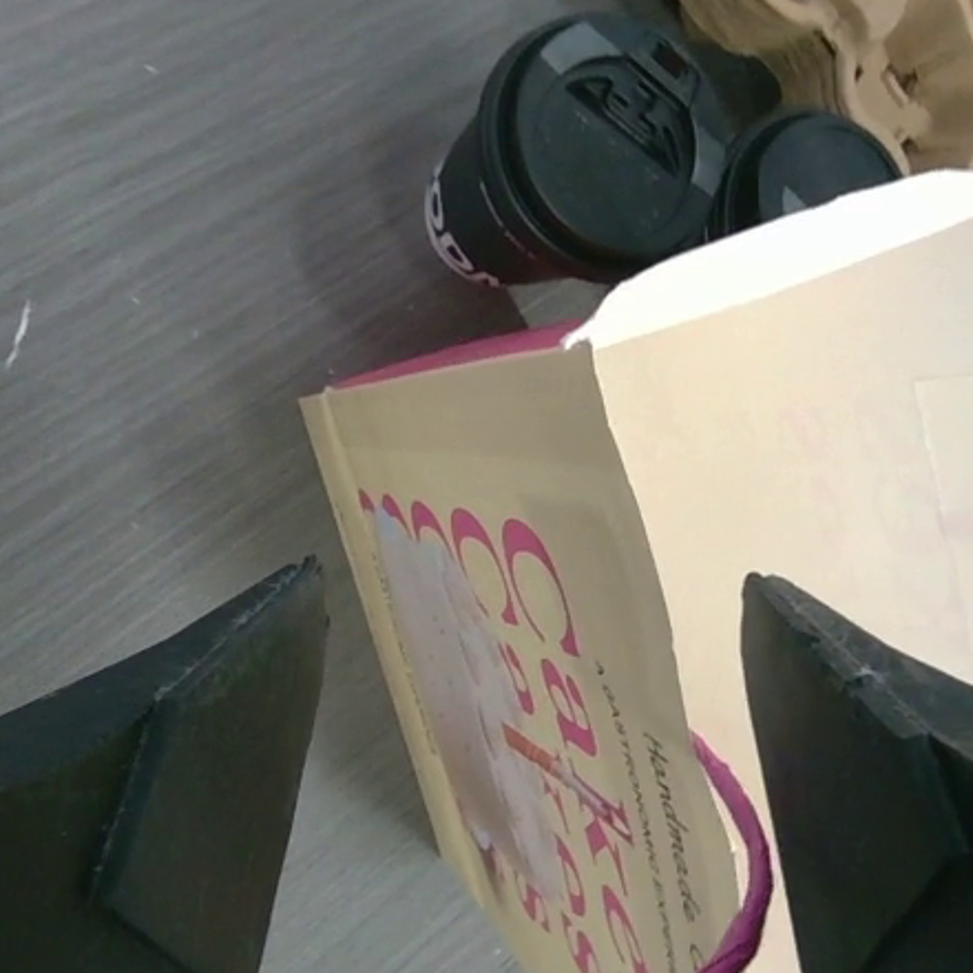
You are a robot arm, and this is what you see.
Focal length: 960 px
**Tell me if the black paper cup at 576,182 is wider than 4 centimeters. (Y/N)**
Y

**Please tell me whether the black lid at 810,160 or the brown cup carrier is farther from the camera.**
brown cup carrier

